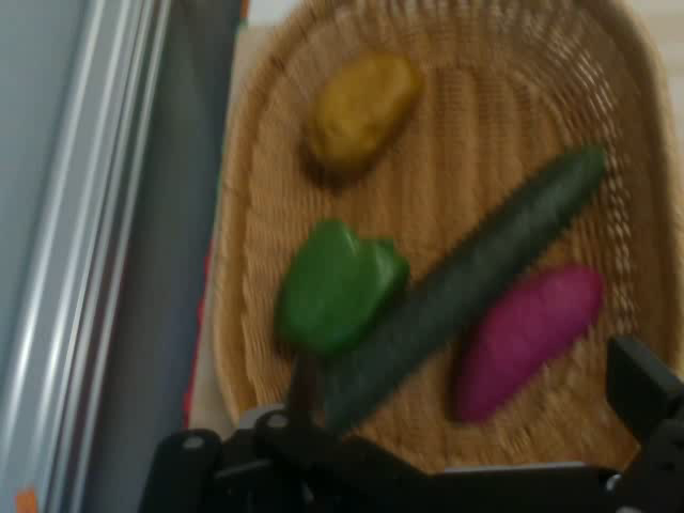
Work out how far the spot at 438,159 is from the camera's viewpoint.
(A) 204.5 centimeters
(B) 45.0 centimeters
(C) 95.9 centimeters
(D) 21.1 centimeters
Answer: B
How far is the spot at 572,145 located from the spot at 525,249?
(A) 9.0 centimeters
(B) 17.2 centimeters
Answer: A
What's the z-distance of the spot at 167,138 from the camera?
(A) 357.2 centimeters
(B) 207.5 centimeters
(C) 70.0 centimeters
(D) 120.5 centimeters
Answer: C
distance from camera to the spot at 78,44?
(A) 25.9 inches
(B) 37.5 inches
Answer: A
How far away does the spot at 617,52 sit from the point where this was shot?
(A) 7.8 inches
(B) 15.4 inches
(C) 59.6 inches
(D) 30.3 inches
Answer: B
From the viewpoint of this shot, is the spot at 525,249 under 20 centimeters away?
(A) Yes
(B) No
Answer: B
